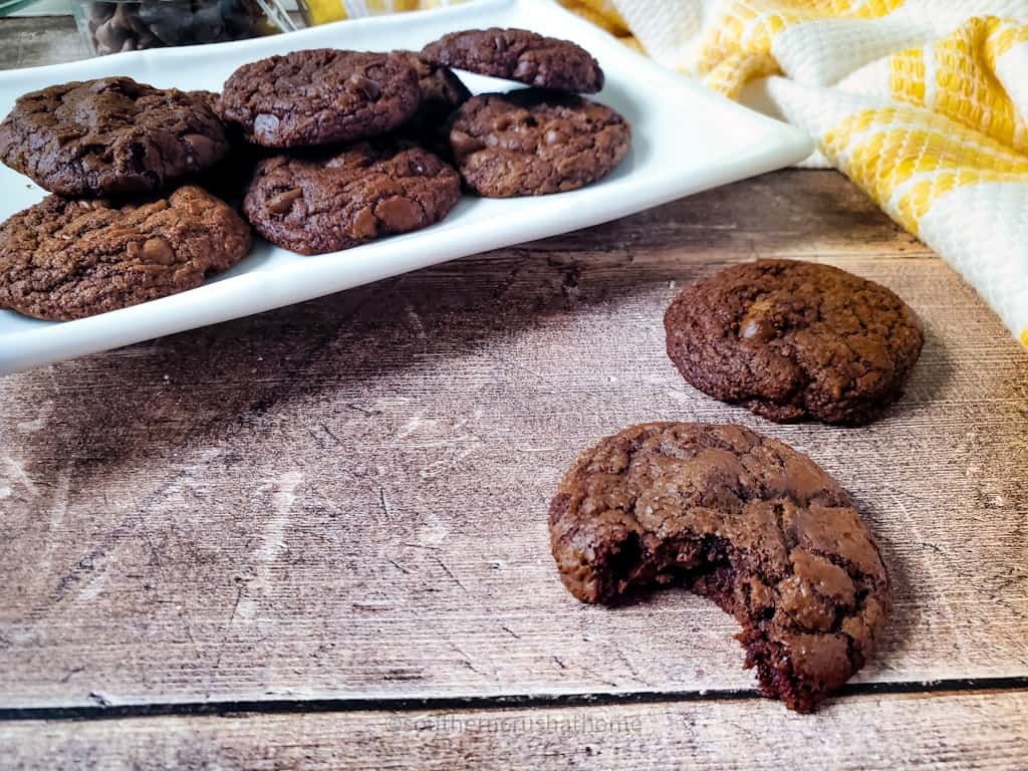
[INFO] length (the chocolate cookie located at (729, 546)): 7.2 centimetres
